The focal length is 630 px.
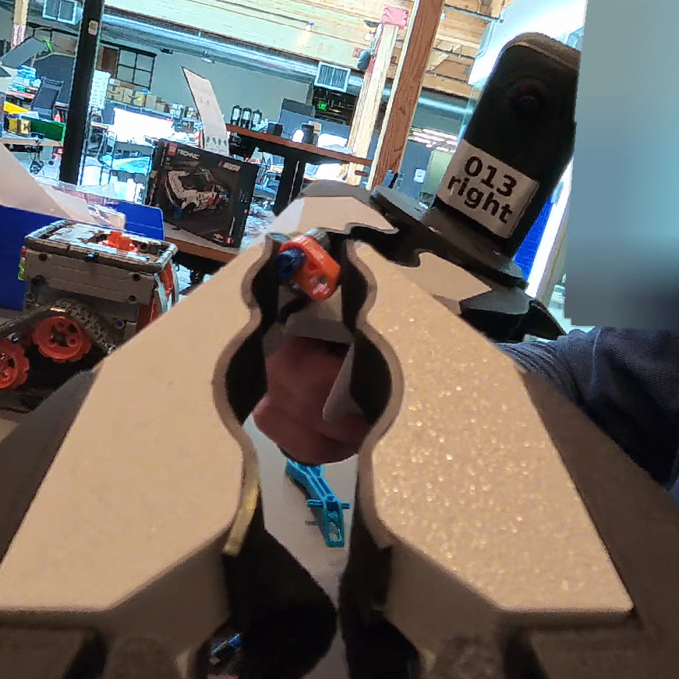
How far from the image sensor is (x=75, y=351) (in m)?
0.427

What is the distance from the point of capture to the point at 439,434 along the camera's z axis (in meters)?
0.085

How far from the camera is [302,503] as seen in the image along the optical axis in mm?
409

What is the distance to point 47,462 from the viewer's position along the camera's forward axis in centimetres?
7.8

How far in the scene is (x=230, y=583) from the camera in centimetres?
7.2

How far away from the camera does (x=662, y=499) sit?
0.078m

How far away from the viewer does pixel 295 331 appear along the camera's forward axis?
15.4 cm

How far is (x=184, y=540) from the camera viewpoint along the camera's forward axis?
0.070m
